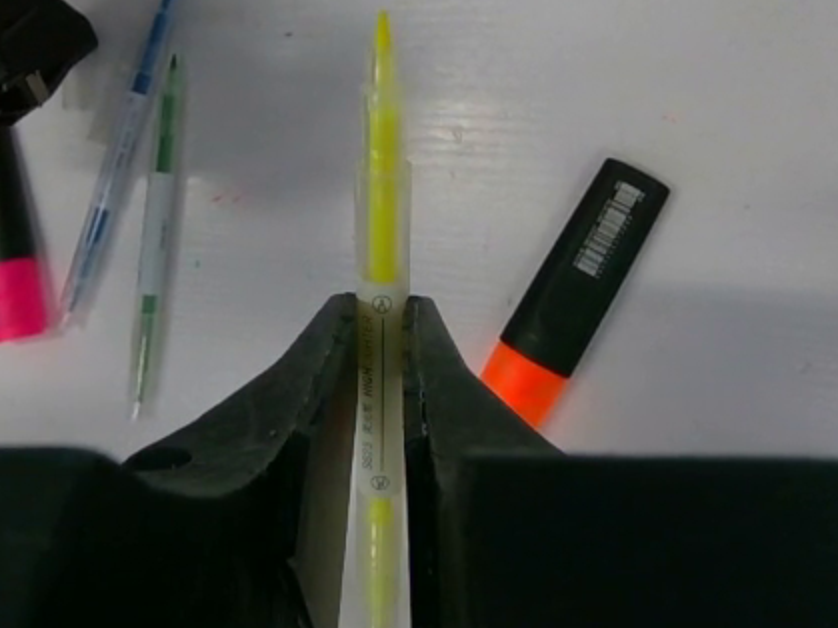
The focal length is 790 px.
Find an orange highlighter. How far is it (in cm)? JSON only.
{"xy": [557, 321], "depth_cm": 26.3}
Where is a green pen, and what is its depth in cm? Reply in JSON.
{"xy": [161, 197], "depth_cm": 31.0}
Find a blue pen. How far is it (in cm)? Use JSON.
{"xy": [117, 171], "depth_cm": 31.4}
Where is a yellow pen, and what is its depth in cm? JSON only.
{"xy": [383, 263], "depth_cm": 13.5}
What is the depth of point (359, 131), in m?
0.292
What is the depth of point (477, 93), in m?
0.281
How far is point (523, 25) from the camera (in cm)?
27.6
